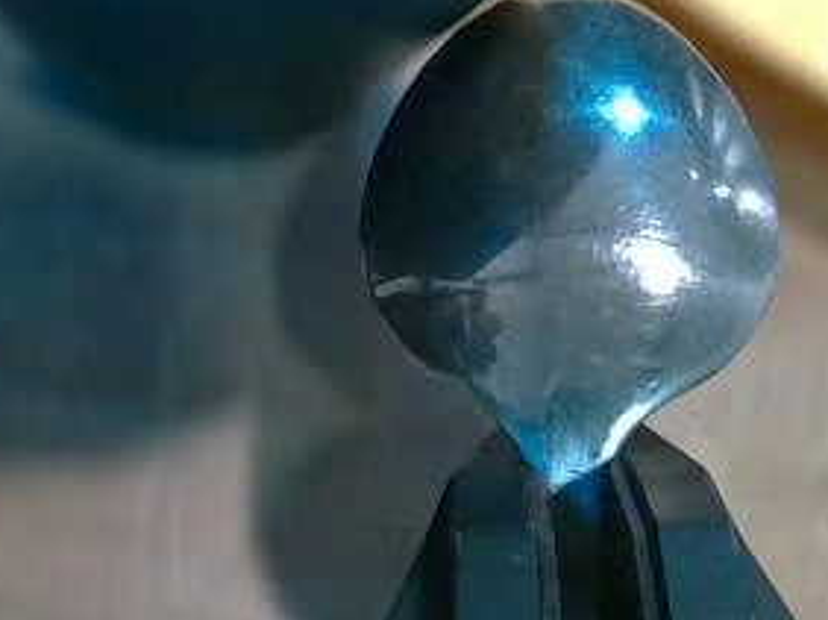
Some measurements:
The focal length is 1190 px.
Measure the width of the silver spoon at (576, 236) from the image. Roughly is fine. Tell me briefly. Side to side, the width of the silver spoon at (576, 236) is about 0.04 m.
